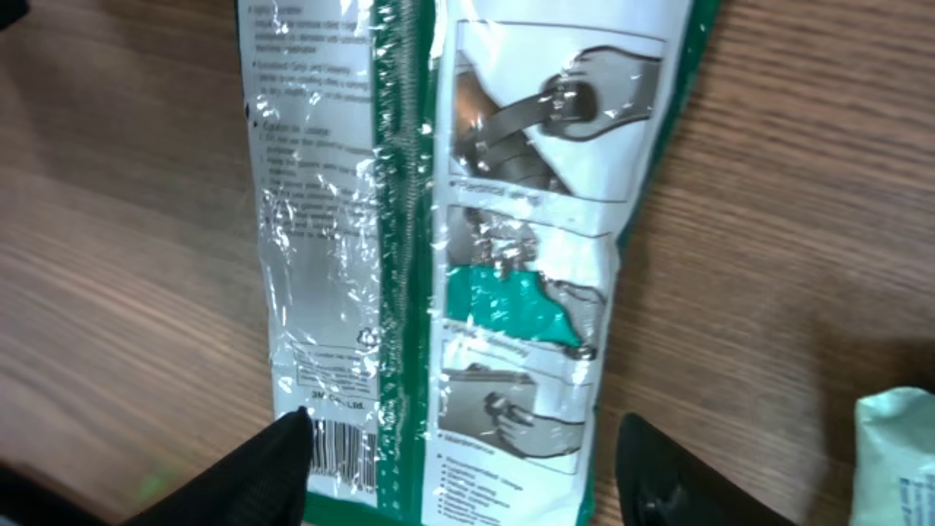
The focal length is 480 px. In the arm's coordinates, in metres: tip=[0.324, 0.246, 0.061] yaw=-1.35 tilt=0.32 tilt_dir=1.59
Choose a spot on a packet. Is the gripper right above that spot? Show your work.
Packet: pixel (462, 122)
Where the gripper would land: (517, 320)
Offset right in the image ≈ -0.017 m
Offset up in the image ≈ 0.056 m
Image right, in the arm's axes = (cos(yaw), sin(yaw)) = (cos(-1.35), sin(-1.35)) = (0.219, -0.976)
Image up, in the arm's axes = (-sin(yaw), cos(yaw)) = (0.976, 0.219)
Move = offset right * image right + offset up * image up = -0.017 * (0.219, -0.976) + 0.056 * (0.976, 0.219) = (0.051, 0.029) m
Target = tip + move = (0.324, 0.246) + (0.051, 0.029) = (0.375, 0.275) m
Distance to move = sqrt(0.051^2 + 0.029^2) = 0.059 m
Lined up (within 0.02 m)? 0.059 >= 0.02, so no
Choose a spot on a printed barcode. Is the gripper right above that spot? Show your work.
Printed barcode: pixel (342, 444)
Where the gripper would land: (517, 320)
Offset right in the image ≈ -0.072 m
Offset up in the image ≈ -0.075 m
Image right, in the arm's axes = (cos(yaw), sin(yaw)) = (cos(-1.35), sin(-1.35)) = (0.219, -0.976)
Image up, in the arm's axes = (-sin(yaw), cos(yaw)) = (0.976, 0.219)
Move = offset right * image right + offset up * image up = -0.072 * (0.219, -0.976) + (-0.075) * (0.976, 0.219) = (-0.089, 0.054) m
Target = tip + move = (0.324, 0.246) + (-0.089, 0.054) = (0.235, 0.300) m
Distance to move = sqrt((-0.089)^2 + 0.054^2) = 0.104 m
Lined up (within 0.02 m)? 0.104 >= 0.02, so no
